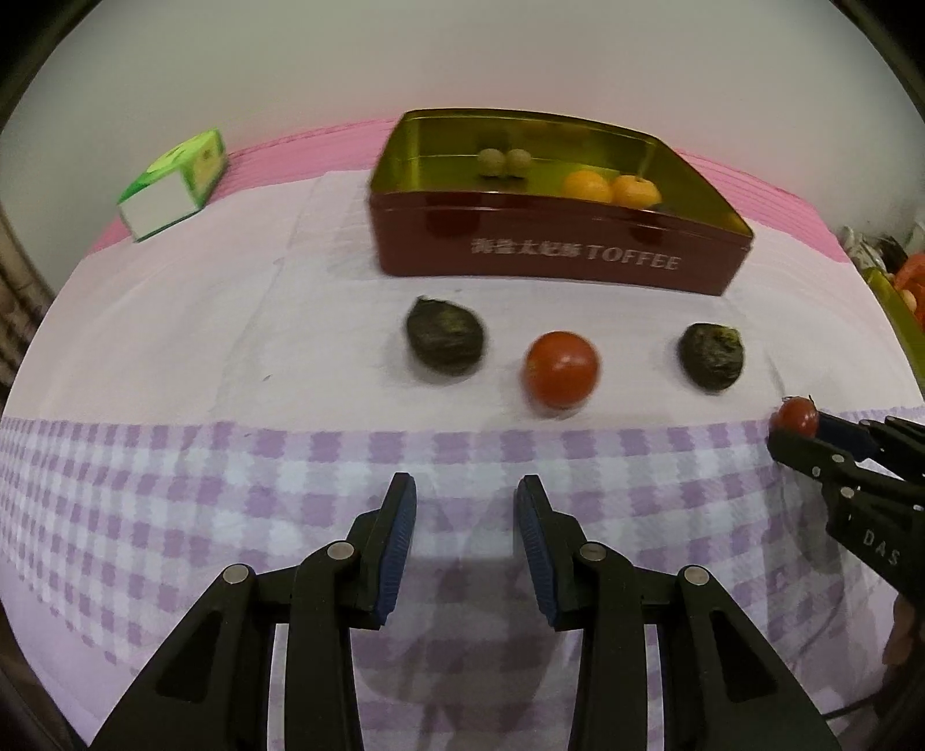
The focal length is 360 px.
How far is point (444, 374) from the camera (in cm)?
15.1
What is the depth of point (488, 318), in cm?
16.9
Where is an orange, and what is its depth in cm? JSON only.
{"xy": [585, 186], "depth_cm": 19.7}
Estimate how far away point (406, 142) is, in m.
0.242
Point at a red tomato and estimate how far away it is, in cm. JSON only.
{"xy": [560, 366], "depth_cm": 12.8}
